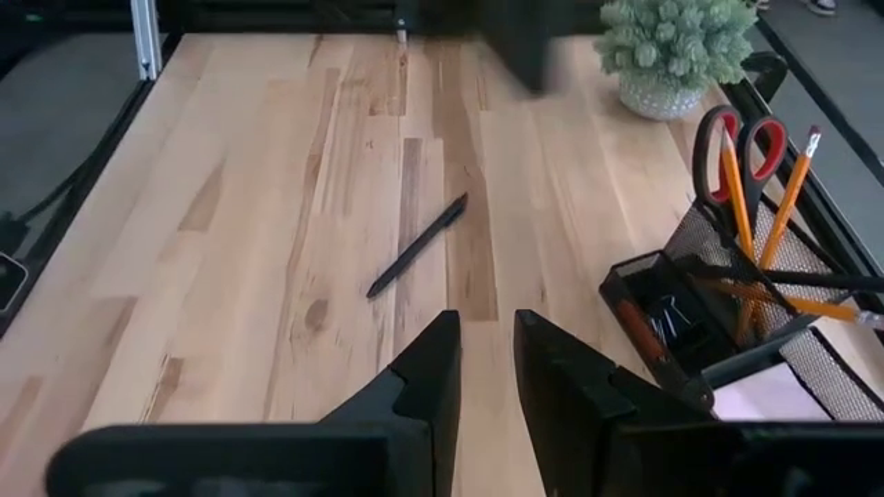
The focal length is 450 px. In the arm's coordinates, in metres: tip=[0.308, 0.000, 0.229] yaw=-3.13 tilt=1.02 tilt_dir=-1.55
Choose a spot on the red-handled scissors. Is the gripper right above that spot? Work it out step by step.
Red-handled scissors: at (743, 133)
Spot straight below the gripper: below the picture
Gap right in the picture ≈ 0.192 m
Gap up in the picture ≈ 0.206 m
Picture right, in the arm's axes = (cos(yaw), sin(yaw)) = (cos(-3.13), sin(-3.13)) = (-1.000, -0.012)
Picture up, in the arm's axes = (-sin(yaw), cos(yaw)) = (0.012, -1.000)
Move = gap right × picture right + gap up × picture up = 0.192 × (-1.000, -0.012) + 0.206 × (0.012, -1.000) = (-0.190, -0.208) m
Target = tip + move = (0.308, 0.000) + (-0.190, -0.208) = (0.118, -0.208) m
Length of the move = √((-0.190)² + (-0.208)²) = 0.282 m
Lined up (within 0.02 m)? 0.282 ≥ 0.02, so no
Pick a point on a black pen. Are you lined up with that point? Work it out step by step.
Black pen: at (456, 209)
Spot straight below the gripper: below the picture
Gap right in the picture ≈ -0.009 m
Gap up in the picture ≈ 0.247 m
Picture right, in the arm's axes = (cos(yaw), sin(yaw)) = (cos(-3.13), sin(-3.13)) = (-1.000, -0.012)
Picture up, in the arm's axes = (-sin(yaw), cos(yaw)) = (0.012, -1.000)
Move = gap right × picture right + gap up × picture up = -0.009 × (-1.000, -0.012) + 0.247 × (0.012, -1.000) = (0.012, -0.247) m
Target = tip + move = (0.308, 0.000) + (0.012, -0.247) = (0.320, -0.247) m
Length of the move = √(0.012² + (-0.247)²) = 0.247 m
Lined up (within 0.02 m)? 0.247 ≥ 0.02, so no
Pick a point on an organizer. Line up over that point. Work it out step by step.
Organizer: at (680, 282)
Spot straight below the gripper: below the picture
Gap right in the picture ≈ 0.173 m
Gap up in the picture ≈ 0.152 m
Picture right, in the arm's axes = (cos(yaw), sin(yaw)) = (cos(-3.13), sin(-3.13)) = (-1.000, -0.012)
Picture up, in the arm's axes = (-sin(yaw), cos(yaw)) = (0.012, -1.000)
Move = gap right × picture right + gap up × picture up = 0.173 × (-1.000, -0.012) + 0.152 × (0.012, -1.000) = (-0.171, -0.154) m
Target = tip + move = (0.308, 0.000) + (-0.171, -0.154) = (0.137, -0.154) m
Length of the move = √((-0.171)² + (-0.154)²) = 0.230 m
Lined up already (within 0.02 m)? 0.230 ≥ 0.02, so no
